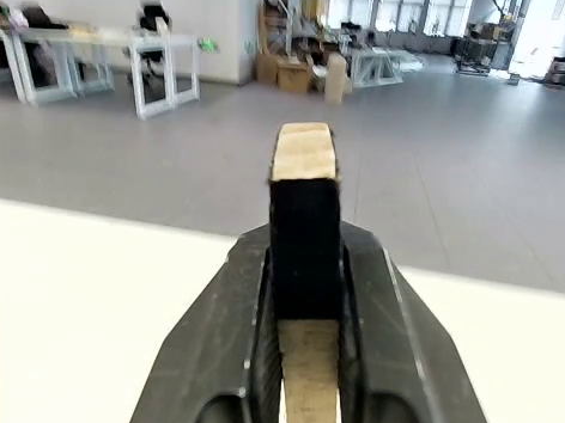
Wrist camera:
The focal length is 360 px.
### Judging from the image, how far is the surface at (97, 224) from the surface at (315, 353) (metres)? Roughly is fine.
0.57 m

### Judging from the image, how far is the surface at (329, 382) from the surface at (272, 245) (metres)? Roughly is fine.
0.03 m

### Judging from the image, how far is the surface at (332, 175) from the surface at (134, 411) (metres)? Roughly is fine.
0.05 m

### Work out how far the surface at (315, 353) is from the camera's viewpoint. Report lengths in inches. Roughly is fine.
3 in

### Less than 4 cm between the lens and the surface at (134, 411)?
No

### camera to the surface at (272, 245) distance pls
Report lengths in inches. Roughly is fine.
3 in

